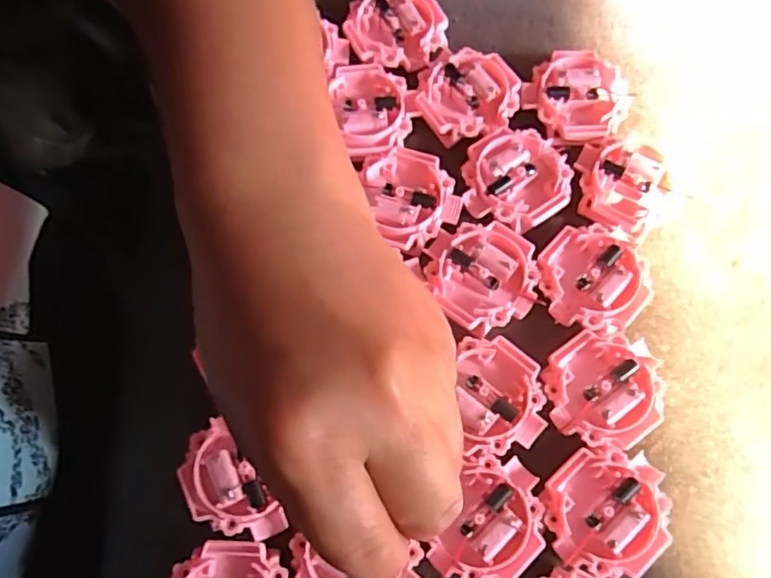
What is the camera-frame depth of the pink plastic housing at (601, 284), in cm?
28.7
